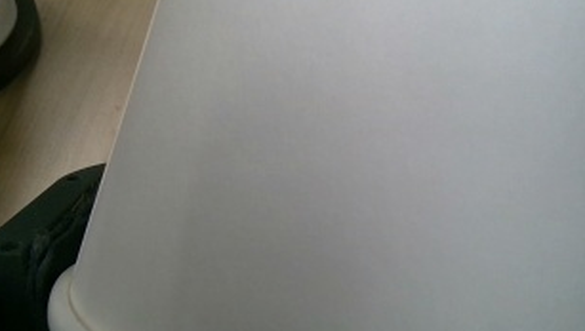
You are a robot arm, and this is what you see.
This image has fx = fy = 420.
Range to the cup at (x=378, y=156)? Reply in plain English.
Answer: Depth: 0.054 meters.
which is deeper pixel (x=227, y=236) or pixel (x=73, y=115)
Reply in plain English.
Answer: Pixel (x=73, y=115), by depth.
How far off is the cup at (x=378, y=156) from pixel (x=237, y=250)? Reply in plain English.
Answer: 0.022 meters or so.
